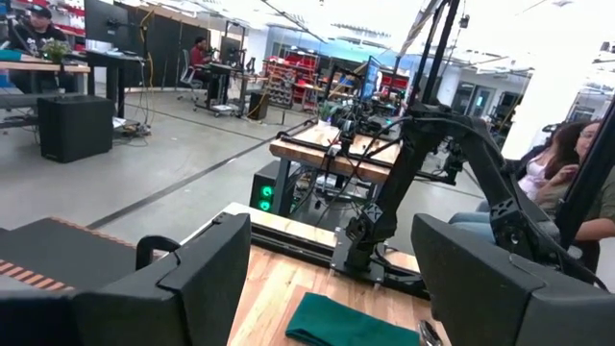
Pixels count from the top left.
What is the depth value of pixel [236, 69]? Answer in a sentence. The camera is separated from pixel [236, 69] by 556.8cm.
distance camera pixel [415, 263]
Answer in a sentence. Pixel [415, 263] is at a depth of 80.0cm.
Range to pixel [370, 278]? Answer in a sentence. In camera coordinates, pixel [370, 278] has a depth of 70.6cm.
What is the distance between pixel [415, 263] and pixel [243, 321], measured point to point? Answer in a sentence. The distance separating pixel [415, 263] and pixel [243, 321] is roughly 46.6cm.
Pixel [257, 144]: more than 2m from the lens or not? yes
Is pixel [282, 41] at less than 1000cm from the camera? yes
